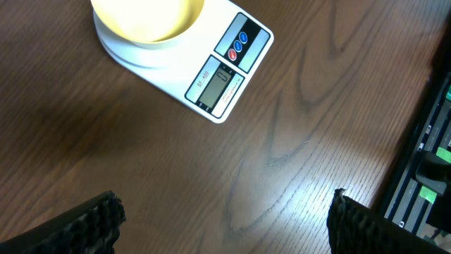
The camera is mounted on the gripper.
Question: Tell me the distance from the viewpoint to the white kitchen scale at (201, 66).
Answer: 298 mm.

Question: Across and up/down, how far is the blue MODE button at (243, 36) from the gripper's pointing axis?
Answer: Right by 23 mm, up by 46 mm.

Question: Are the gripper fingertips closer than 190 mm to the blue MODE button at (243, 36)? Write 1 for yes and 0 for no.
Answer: 0

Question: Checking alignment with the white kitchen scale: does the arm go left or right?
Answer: Left.

